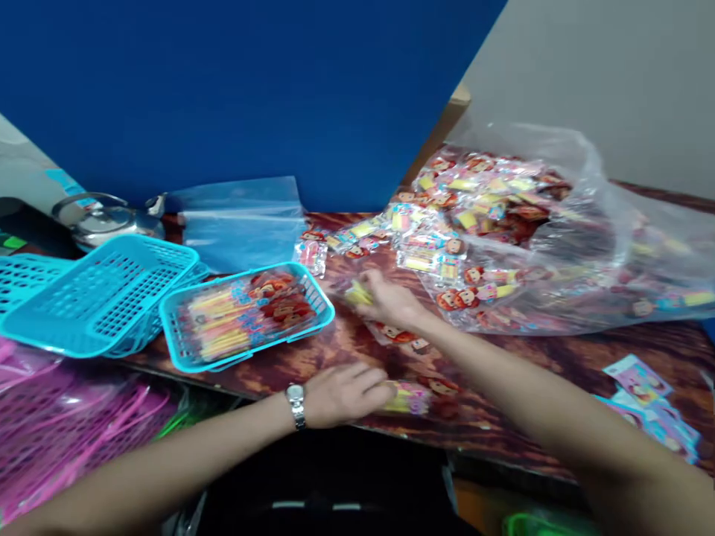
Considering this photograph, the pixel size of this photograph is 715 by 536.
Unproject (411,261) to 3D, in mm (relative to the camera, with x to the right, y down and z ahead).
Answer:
(113, -20, 529)

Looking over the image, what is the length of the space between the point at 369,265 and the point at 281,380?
12.42 inches

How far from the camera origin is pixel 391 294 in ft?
1.12

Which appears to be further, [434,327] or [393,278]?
[393,278]

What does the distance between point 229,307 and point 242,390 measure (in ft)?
0.56

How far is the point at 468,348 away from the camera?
270 mm

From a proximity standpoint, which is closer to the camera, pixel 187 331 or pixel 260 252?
pixel 187 331

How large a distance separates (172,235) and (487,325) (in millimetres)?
656

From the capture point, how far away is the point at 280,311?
0.28m

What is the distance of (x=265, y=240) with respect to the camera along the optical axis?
1.573 ft

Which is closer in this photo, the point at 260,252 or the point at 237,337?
the point at 237,337

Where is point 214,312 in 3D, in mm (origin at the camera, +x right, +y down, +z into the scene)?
(-179, 75, 273)

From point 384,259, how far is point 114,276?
48.4 cm

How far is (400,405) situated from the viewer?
31.4 centimetres

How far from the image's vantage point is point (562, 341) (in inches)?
20.39

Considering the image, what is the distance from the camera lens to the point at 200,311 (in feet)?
0.88

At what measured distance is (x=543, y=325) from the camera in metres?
0.49

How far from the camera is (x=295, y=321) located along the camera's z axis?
0.968ft

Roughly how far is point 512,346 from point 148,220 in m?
0.73

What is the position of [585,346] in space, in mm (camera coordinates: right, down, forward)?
(431, 199, 523)

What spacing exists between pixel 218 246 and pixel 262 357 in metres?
0.29
